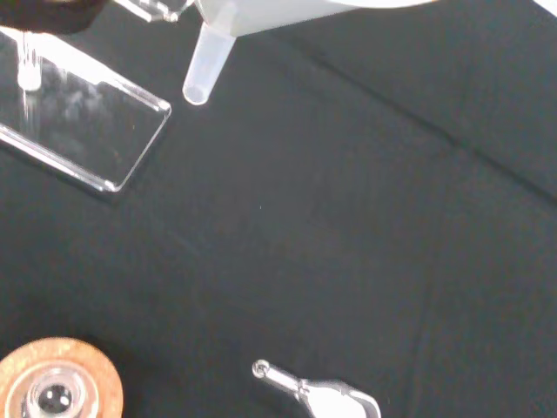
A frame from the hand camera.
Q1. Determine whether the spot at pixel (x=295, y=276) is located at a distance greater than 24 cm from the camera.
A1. yes

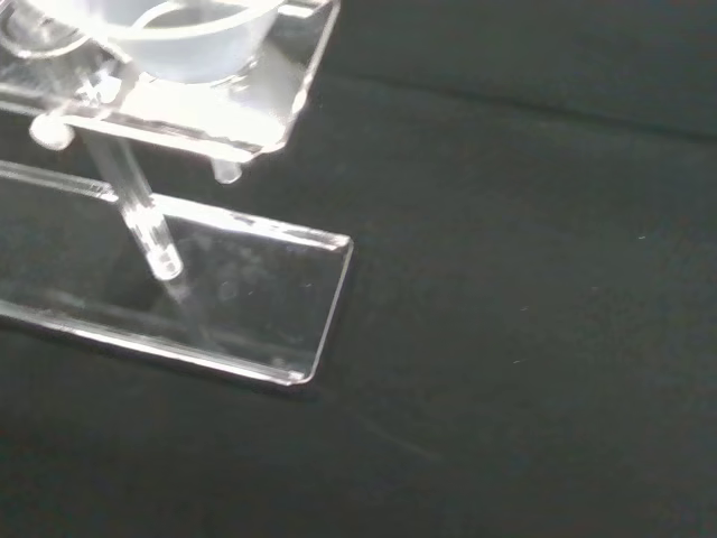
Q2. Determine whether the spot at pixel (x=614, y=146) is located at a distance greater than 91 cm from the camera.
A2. no

